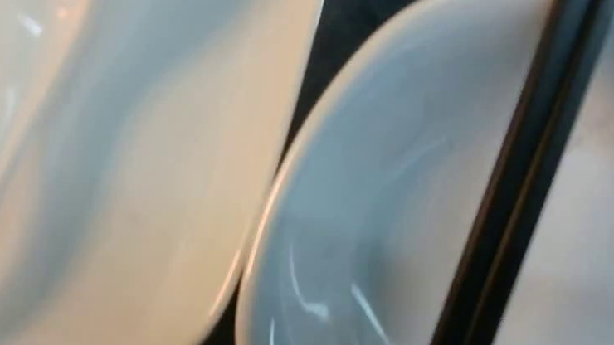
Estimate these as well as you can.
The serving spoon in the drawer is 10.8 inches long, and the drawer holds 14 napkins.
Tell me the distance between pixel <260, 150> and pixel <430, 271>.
5 cm

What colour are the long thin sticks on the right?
The long thin sticks are black.

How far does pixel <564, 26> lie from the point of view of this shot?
16 cm

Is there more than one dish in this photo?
Yes, there is.

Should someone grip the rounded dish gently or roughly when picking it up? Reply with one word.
Gently

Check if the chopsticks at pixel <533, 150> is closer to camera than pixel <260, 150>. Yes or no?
Yes

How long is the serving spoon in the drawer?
10.8 inches

